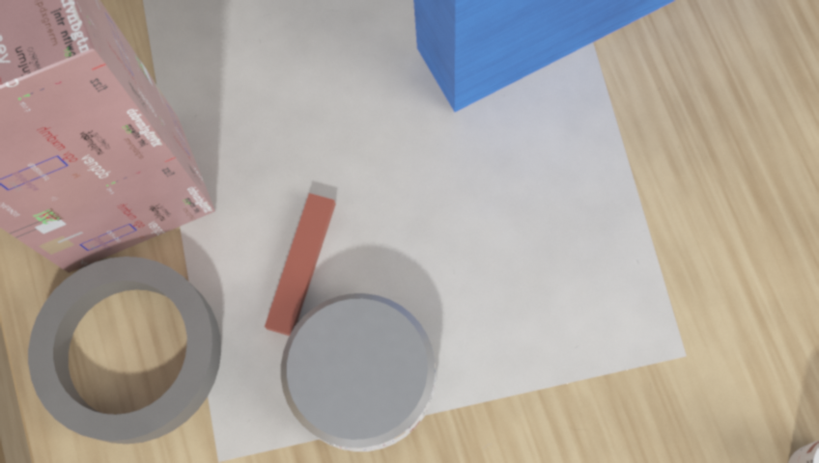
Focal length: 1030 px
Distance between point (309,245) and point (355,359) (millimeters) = 82 mm
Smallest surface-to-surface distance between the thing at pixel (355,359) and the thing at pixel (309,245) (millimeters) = 5 mm
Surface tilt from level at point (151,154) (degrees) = 90 deg
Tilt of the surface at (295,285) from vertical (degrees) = 90 deg
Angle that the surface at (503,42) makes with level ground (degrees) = 90 deg
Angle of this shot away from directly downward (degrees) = 16 deg
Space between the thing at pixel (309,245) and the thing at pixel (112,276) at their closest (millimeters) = 27 mm
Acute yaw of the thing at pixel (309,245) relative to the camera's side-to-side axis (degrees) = 74 deg
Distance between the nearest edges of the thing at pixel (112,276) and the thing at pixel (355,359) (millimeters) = 41 mm
